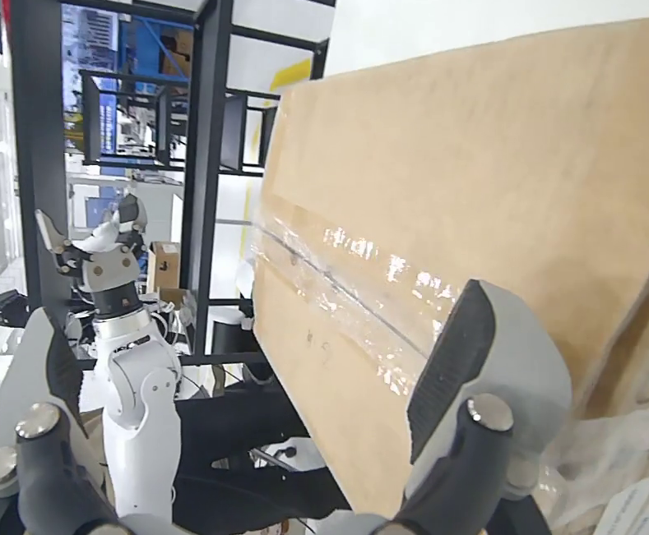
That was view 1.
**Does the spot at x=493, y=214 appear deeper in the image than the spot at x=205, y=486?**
no

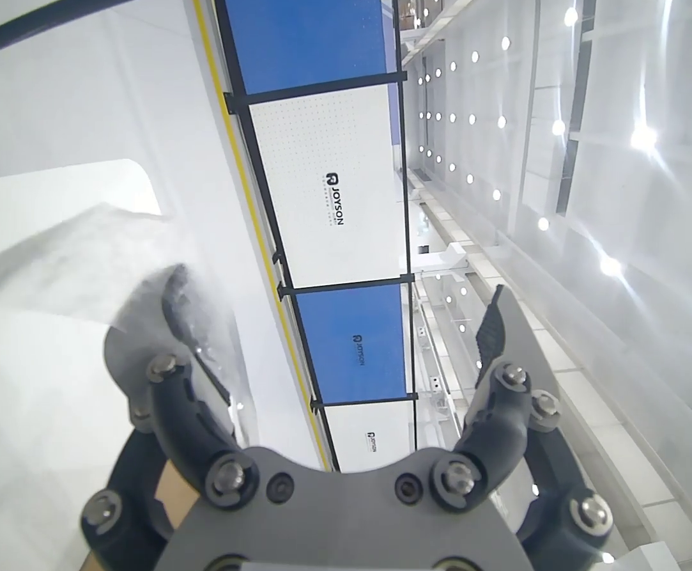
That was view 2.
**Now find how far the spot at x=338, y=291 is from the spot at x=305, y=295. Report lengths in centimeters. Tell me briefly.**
It's about 29.9 cm.

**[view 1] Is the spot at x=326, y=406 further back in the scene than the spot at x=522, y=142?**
yes

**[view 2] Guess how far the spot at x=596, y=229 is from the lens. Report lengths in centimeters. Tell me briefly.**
Depth: 764.3 cm.

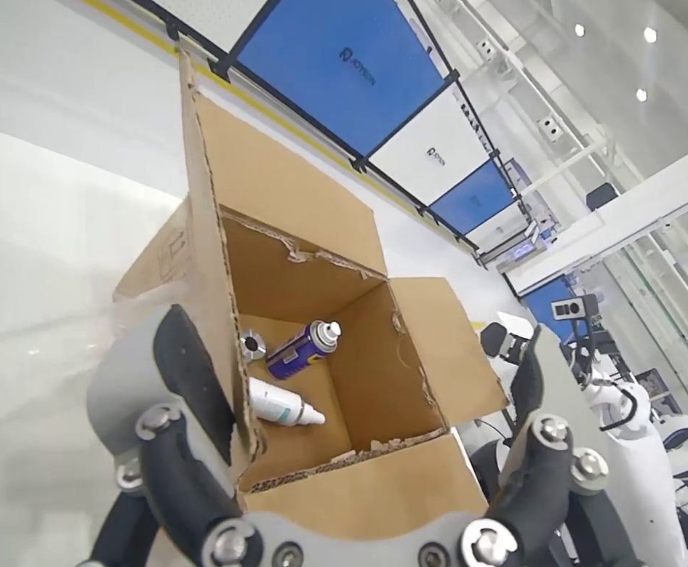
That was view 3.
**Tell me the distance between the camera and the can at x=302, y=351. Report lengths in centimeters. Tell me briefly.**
Somewhere near 42.9 cm.

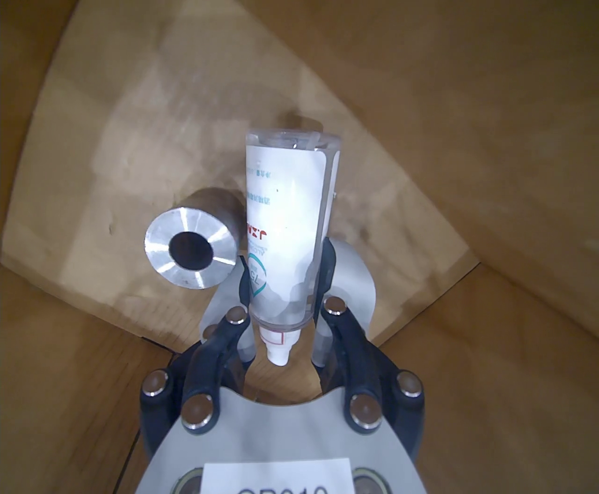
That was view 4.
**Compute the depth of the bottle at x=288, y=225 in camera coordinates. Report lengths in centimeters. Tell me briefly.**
Close to 10.8 cm.

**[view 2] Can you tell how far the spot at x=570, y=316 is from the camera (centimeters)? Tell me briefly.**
868.9 cm, roughly.

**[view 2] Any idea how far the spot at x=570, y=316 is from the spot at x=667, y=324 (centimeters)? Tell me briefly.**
Just about 254.0 cm.

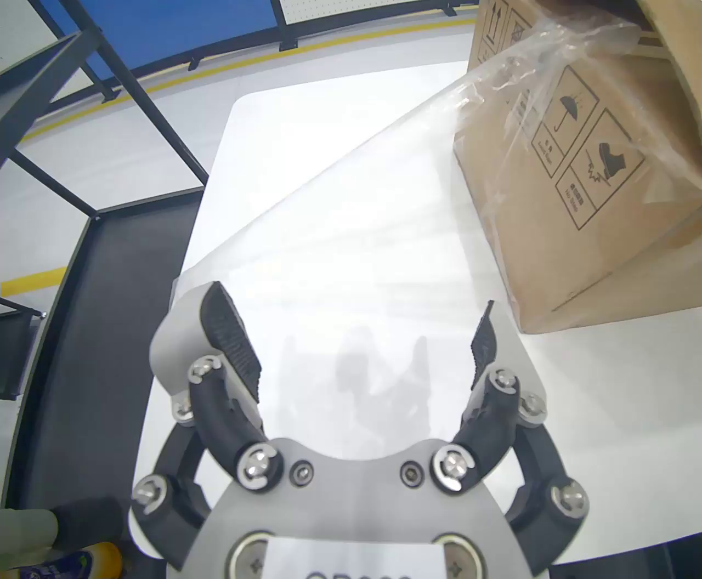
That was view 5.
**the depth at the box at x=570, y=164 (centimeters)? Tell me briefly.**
It's 13.0 cm away.

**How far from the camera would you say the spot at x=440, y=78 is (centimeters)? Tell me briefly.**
Somewhere near 38.2 cm.

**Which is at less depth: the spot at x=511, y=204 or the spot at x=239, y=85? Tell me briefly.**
Closer: the spot at x=511, y=204

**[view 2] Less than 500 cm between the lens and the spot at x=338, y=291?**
yes

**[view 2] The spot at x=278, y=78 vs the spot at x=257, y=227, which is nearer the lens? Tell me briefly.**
The spot at x=278, y=78 is closer to the camera.

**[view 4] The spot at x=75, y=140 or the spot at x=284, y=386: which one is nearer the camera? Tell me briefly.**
Should be the spot at x=75, y=140.

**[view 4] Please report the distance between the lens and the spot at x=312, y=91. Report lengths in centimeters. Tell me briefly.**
12.5 cm, roughly.

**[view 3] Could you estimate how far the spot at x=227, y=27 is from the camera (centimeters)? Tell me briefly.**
Around 210.0 cm.

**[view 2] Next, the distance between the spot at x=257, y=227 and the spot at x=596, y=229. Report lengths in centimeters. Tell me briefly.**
Estimated: 898.5 cm.

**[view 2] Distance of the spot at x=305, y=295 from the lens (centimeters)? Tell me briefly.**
The camera is 272.4 cm from the spot at x=305, y=295.

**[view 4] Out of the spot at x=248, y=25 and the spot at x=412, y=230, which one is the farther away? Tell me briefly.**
Looks like the spot at x=412, y=230.

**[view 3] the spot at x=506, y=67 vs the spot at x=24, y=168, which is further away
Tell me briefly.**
My answer is the spot at x=506, y=67.

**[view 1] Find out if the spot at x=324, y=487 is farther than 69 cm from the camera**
yes

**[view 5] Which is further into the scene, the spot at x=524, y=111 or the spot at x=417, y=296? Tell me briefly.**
The spot at x=417, y=296.

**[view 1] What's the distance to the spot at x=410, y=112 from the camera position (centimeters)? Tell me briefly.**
19.4 cm, roughly.

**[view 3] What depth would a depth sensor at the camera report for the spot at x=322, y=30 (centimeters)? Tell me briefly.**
230.2 cm, roughly.

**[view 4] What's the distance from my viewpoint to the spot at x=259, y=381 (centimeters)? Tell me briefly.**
About 22.7 cm from the camera.

